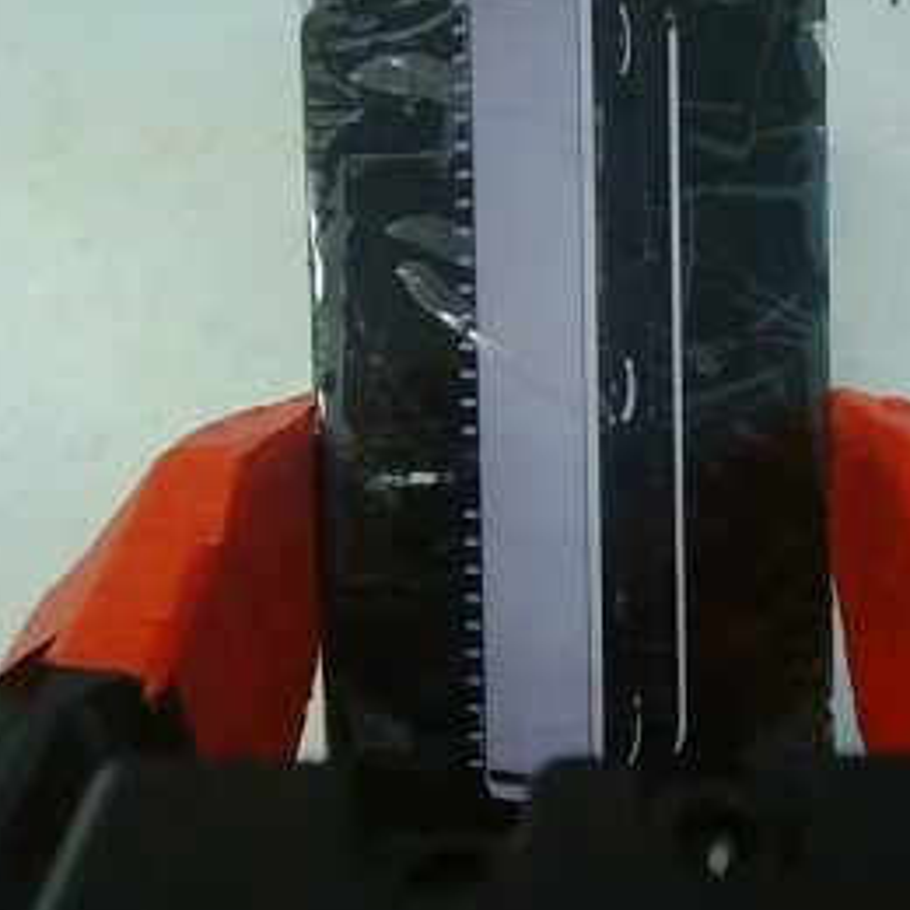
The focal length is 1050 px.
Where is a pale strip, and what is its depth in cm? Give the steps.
Pixel: (544, 355)
Edge pixels: (478, 363), (597, 361)
Size in the image = sqrt((597 - 478)^2 + (363 - 361)^2) = 119 px
True size: about 1.2 cm
Depth = focal length * true size / size in the image = 1050 * 1.2 / 119 = 10.6 cm
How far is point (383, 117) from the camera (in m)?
0.110
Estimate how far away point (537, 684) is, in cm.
11.0
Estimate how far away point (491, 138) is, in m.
0.109
